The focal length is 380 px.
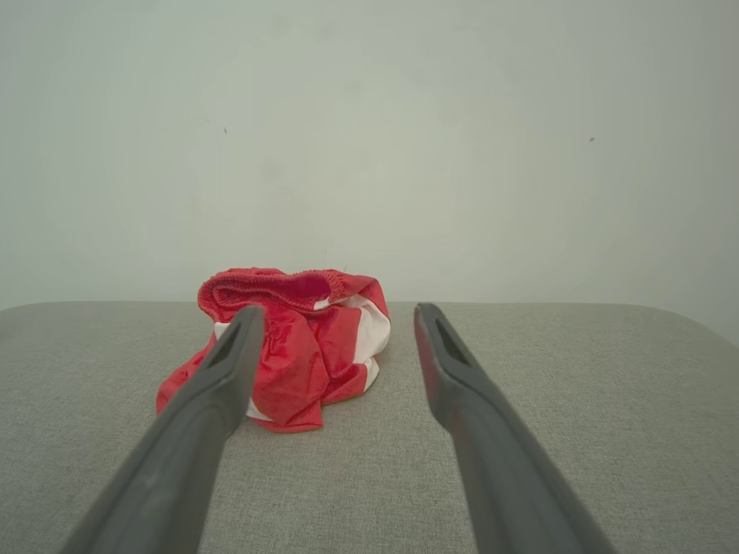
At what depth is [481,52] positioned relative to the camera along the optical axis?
0.576 metres

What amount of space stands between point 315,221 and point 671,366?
0.529 metres

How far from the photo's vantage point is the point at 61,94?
653 mm

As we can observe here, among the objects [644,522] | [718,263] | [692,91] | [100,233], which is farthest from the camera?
[100,233]

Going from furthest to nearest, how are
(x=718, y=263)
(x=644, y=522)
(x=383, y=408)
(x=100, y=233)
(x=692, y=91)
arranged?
(x=100, y=233) > (x=718, y=263) > (x=692, y=91) > (x=383, y=408) > (x=644, y=522)

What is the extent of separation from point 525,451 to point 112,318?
0.584 metres

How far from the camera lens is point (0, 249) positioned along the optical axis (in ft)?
2.505

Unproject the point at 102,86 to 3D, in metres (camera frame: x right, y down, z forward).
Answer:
(-0.461, -0.330, 0.642)

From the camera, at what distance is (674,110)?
57.0 cm

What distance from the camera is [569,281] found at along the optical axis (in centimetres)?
65.6

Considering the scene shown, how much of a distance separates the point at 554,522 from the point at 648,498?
25.1 centimetres

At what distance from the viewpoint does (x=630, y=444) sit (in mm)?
269

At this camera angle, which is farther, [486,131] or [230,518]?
[486,131]

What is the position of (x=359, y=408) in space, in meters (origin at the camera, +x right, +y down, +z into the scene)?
(-0.008, 0.110, 0.306)

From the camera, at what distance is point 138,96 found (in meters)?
0.641

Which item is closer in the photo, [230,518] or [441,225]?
[230,518]

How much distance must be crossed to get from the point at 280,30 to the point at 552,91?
0.419 metres

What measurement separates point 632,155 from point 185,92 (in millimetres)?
718

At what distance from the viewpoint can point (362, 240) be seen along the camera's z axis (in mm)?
673

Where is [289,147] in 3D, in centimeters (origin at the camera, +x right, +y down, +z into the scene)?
(-13.3, -21.6, 64.1)

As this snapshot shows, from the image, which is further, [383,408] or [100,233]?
[100,233]

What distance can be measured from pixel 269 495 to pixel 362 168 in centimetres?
52.0

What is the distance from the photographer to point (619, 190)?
1.995 feet
